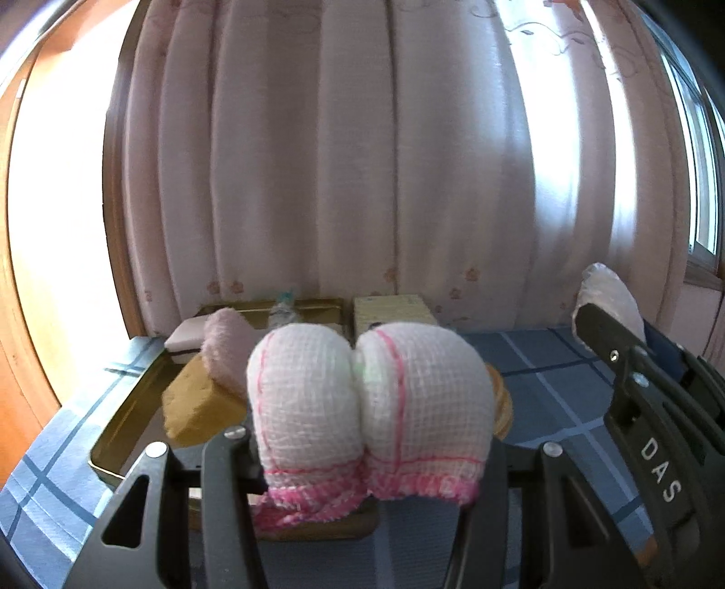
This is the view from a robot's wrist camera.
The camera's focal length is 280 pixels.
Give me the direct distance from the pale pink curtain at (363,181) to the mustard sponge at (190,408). 0.285 m.
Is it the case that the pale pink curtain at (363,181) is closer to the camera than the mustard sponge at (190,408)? No.
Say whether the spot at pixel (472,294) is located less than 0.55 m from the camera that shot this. Yes.
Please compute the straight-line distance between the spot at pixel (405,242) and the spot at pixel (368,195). 0.076 m.
